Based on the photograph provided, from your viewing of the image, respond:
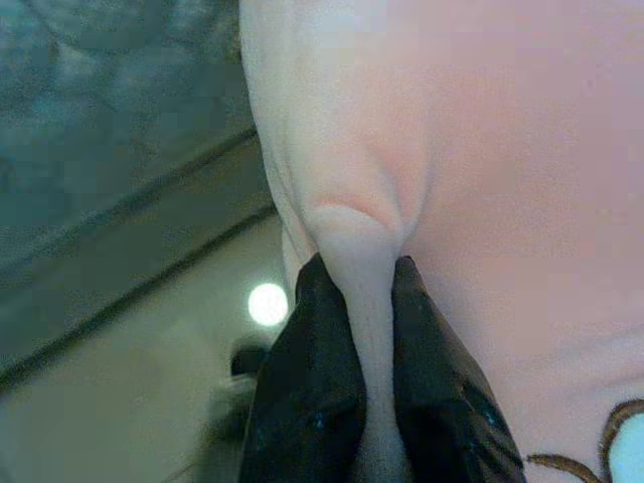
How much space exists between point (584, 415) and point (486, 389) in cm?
5.4

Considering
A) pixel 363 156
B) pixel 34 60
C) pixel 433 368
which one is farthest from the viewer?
pixel 34 60

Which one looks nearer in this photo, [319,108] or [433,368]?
[433,368]

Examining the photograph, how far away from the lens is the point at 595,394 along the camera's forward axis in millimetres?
100

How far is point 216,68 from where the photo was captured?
11.92 inches

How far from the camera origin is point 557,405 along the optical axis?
0.100 meters

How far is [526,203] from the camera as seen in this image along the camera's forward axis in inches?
4.16

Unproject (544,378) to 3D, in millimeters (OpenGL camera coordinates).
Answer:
(52, -33, -100)

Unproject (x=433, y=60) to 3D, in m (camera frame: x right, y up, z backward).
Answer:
(0.025, 0.043, -0.100)

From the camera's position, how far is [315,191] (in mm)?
85

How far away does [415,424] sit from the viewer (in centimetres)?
5.9

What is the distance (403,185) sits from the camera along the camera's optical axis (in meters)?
0.095

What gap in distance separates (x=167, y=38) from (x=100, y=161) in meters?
0.126

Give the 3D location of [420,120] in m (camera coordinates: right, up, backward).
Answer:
(0.022, 0.028, -0.098)

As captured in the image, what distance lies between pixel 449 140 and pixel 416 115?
11mm

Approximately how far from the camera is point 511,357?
100 mm

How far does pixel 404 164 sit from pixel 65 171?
1.017 ft

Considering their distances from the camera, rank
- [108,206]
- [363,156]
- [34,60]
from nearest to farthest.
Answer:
1. [363,156]
2. [34,60]
3. [108,206]

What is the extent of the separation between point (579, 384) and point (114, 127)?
317mm

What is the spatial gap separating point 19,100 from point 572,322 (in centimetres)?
28.8

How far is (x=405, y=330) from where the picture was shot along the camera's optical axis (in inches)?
2.64

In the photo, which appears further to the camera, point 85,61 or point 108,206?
point 108,206

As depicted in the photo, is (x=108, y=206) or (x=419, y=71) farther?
(x=108, y=206)
